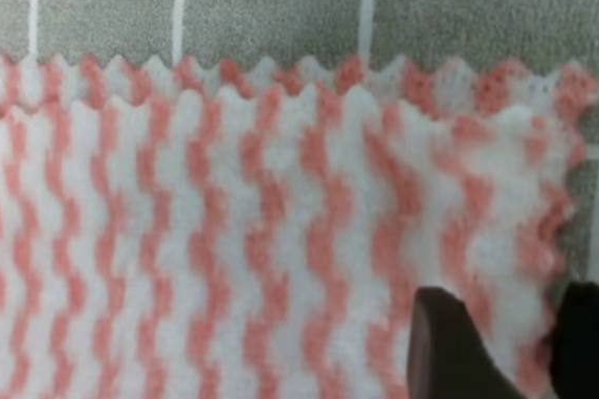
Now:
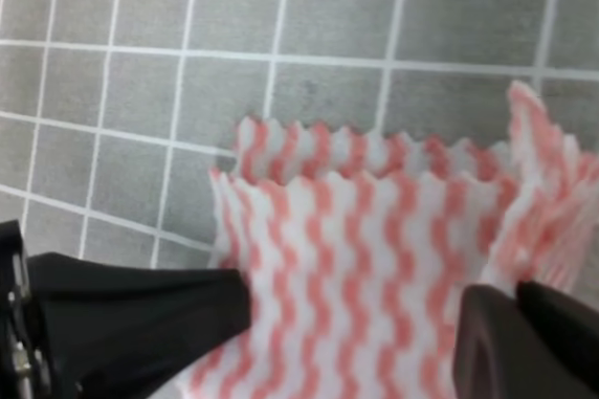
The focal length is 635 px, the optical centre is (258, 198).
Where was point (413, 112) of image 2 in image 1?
[64, 30]
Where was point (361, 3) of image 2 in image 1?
out of view
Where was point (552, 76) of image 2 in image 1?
out of view
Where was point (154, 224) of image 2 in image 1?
out of view
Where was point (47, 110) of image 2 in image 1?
out of view
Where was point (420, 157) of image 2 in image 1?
[75, 84]
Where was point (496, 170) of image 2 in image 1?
[150, 91]
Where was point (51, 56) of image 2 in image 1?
out of view
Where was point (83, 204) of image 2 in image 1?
out of view
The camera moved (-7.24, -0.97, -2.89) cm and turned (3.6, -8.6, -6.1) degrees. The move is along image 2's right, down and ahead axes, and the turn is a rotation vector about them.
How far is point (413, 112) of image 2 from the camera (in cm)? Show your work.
Match in image 1: (64, 30)
Lens distortion: small
Corrected for the turn = (64, 30) rotated by (-3.6, 8.6, 6.1) degrees = (182, 63)
Parallax in x = 182 - 413 = -231 px
Pixels from centre = 182 - 258 = -76 px
Depth = (focal length * move right - pixels from centre * move ahead) / parallax = (635 * (-7.24) - (-76) * (-2.89)) / (-231) = (-4597.4 - 219.64) / (-231) = -4817.04 / (-231) = 20.9 cm
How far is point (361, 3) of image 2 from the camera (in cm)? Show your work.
Match in image 1: out of view, so can't triangulate
Depth by eye ≈ 22.4 cm
